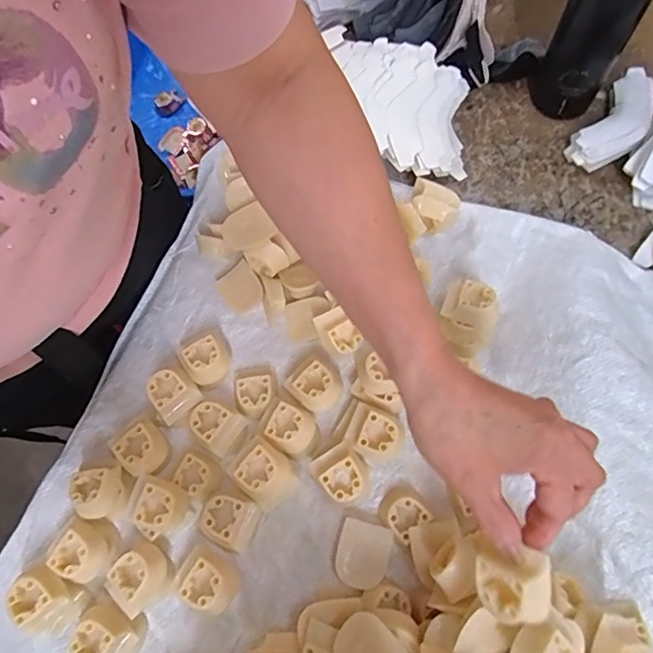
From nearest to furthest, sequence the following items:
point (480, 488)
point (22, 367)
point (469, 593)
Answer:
point (480, 488), point (469, 593), point (22, 367)

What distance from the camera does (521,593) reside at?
0.250 meters

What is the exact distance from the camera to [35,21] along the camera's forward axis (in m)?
0.185

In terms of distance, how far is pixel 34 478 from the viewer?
1.184m

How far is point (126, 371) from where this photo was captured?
1.503 ft

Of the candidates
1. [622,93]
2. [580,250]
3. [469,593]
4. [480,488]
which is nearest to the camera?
[480,488]

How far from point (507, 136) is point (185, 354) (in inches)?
15.84

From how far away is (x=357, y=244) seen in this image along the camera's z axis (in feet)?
0.866

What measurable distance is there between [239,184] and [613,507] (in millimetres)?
414

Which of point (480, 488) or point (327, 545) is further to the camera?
point (327, 545)

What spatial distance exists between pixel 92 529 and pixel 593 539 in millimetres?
400

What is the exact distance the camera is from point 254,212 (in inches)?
17.36

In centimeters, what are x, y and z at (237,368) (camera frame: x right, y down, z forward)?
(-8.3, 3.9, 45.4)

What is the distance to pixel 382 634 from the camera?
31.4 centimetres

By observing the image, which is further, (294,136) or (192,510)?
(192,510)

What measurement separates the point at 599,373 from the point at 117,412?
421mm

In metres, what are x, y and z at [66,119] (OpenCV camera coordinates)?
(-0.116, -0.092, 0.218)

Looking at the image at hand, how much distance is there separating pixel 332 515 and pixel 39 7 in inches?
14.64

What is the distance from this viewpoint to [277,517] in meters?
0.408

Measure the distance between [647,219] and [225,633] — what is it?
0.529m

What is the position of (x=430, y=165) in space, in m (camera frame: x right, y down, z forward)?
(0.103, -0.159, 0.485)

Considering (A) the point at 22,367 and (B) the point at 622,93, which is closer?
(A) the point at 22,367

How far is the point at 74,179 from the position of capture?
0.846 ft
